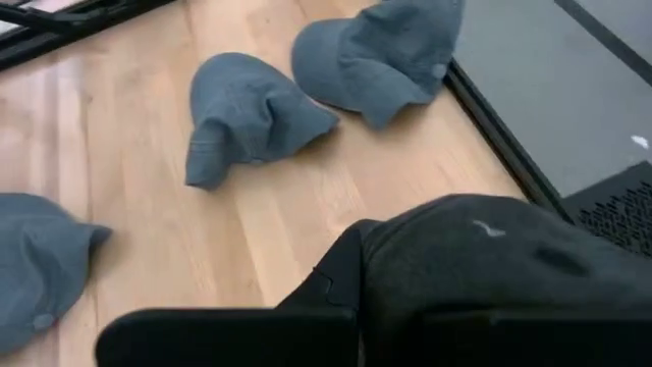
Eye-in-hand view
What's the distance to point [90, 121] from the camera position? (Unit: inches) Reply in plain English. The camera sees point [90, 121] at a depth of 20.4 inches.
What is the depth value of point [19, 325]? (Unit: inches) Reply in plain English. The range from the camera to point [19, 325] is 14.2 inches.
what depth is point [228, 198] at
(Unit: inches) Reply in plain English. Point [228, 198] appears at a camera distance of 16.3 inches.
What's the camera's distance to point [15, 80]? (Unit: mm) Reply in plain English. The z-distance from the camera to point [15, 80] is 595 millimetres.
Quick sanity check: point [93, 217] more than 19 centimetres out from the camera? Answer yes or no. Yes.
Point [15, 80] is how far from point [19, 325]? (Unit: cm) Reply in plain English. The actual distance between point [19, 325] and point [15, 80] is close to 48.0 centimetres.
